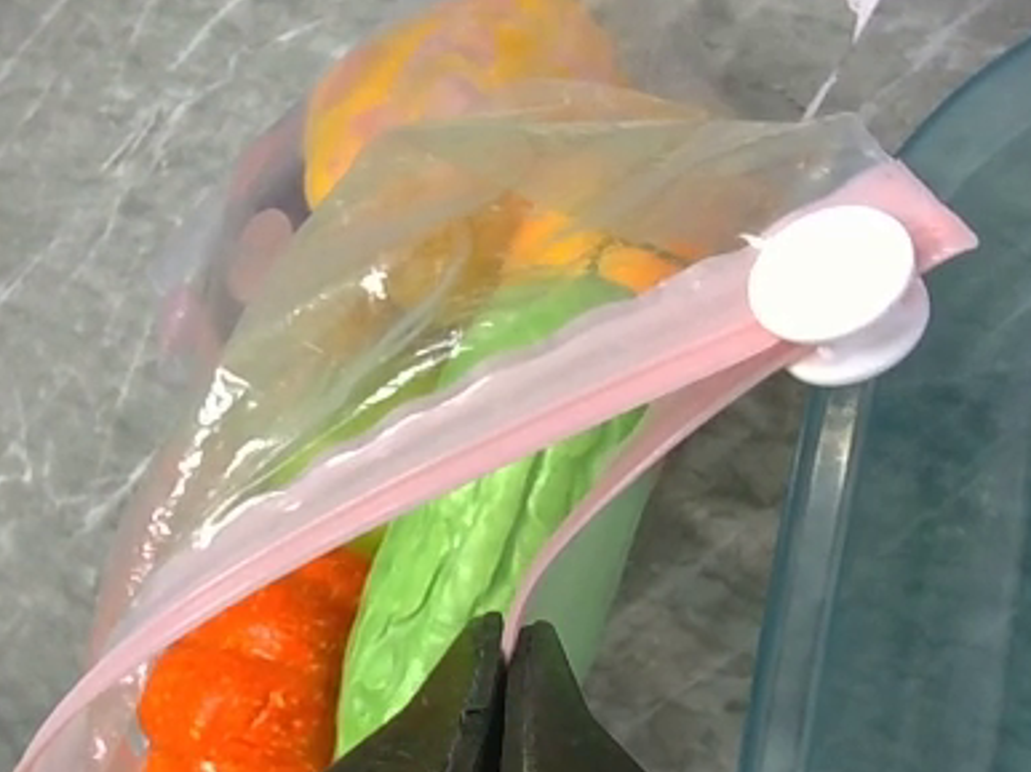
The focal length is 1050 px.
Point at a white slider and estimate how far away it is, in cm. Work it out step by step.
Position in the image: (832, 287)
Opposite edges: (771, 328), (914, 257)
Apparent size = √((914 - 771)² + (328 - 257)²) = 160 px
Physical size ≈ 1.6 cm
Depth = focal length · physical size / apparent size = 1050 · 1.6 / 160 = 10.5 cm
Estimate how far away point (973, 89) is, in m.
0.222
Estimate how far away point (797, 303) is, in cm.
10.7
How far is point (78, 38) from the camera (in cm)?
48.8
